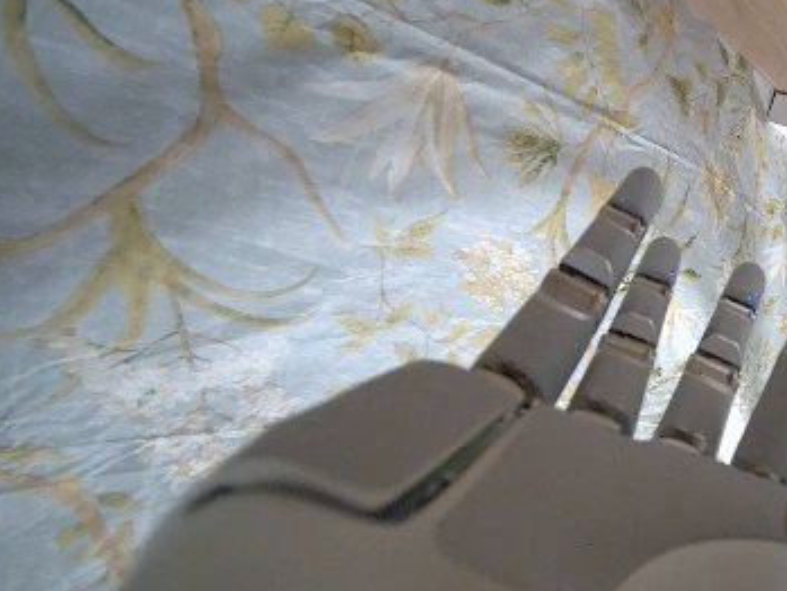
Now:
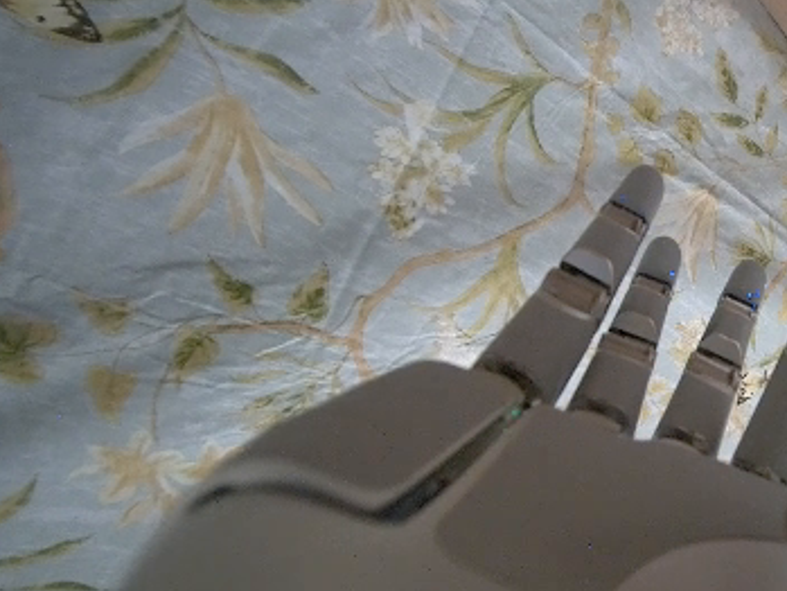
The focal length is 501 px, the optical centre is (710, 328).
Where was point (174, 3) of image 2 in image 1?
out of view
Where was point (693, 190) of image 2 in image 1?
[416, 70]
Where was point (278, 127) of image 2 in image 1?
out of view
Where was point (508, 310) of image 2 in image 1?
[174, 298]
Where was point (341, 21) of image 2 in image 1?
out of view
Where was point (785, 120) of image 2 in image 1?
out of view
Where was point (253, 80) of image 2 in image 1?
out of view
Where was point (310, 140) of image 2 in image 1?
out of view
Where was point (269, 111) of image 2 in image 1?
out of view
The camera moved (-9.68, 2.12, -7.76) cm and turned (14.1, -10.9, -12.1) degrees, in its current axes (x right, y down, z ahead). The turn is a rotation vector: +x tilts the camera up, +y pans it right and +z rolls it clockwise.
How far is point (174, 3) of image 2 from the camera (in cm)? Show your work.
Same point in image 1: out of view, so can't triangulate
Estimated depth ≈ 32.6 cm
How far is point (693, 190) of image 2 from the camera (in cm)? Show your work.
Same point in image 1: (416, 70)
Lens distortion: small, but non-square pixels can throw off triangulation
Estimated depth ≈ 53.9 cm
